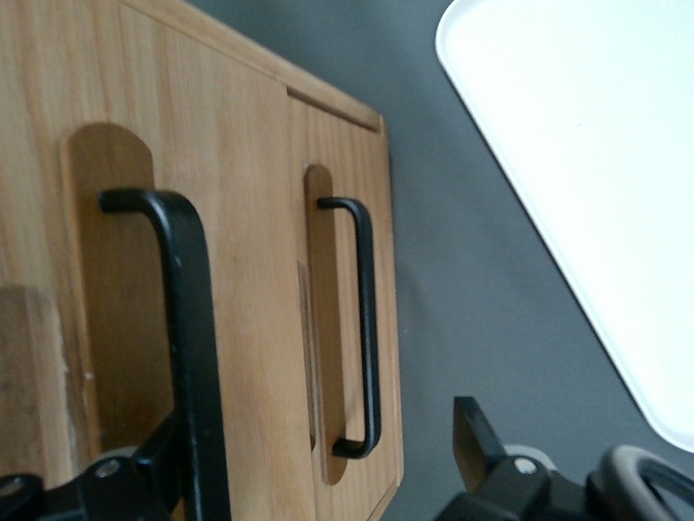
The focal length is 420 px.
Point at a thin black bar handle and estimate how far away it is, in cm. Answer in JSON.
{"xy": [175, 219], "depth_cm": 12.3}
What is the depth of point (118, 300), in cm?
14.1
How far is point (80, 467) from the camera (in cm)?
12.9
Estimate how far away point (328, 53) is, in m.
0.395
